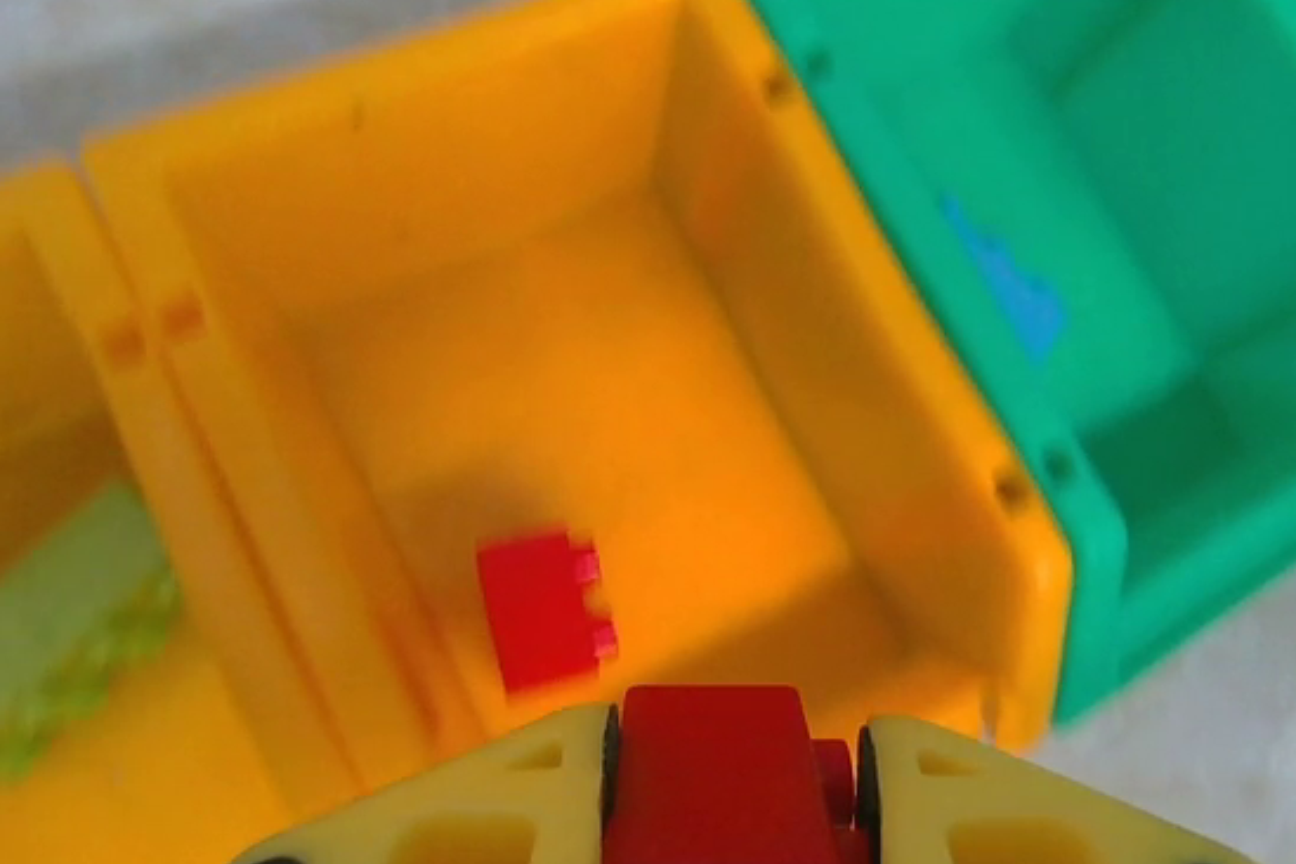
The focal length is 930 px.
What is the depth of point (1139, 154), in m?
0.256
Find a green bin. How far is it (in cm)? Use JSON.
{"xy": [1224, 560], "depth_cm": 21.3}
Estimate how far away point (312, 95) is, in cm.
15.9
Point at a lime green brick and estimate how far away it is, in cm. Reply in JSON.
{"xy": [79, 619], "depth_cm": 17.4}
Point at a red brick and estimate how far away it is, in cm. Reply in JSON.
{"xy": [544, 607], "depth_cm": 19.1}
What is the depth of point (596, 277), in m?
0.241
